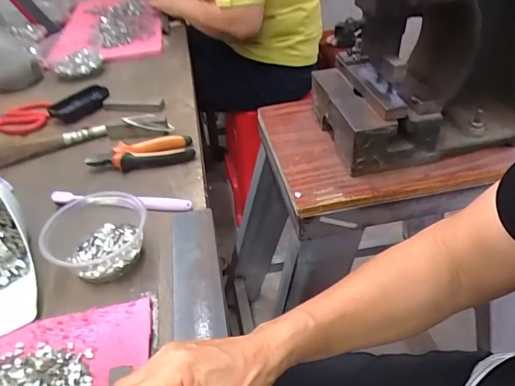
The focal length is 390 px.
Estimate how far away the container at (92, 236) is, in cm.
43.4
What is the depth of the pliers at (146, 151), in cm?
57.4
